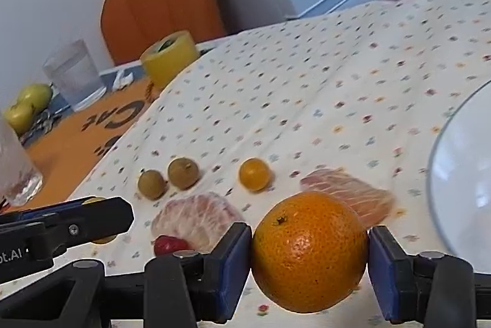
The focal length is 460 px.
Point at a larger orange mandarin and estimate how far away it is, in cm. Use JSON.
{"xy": [310, 244], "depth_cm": 12.2}
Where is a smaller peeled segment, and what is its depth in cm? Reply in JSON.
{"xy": [201, 218], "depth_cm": 31.8}
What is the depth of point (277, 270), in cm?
12.1
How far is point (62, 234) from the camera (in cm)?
17.6
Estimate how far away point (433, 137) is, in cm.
31.7
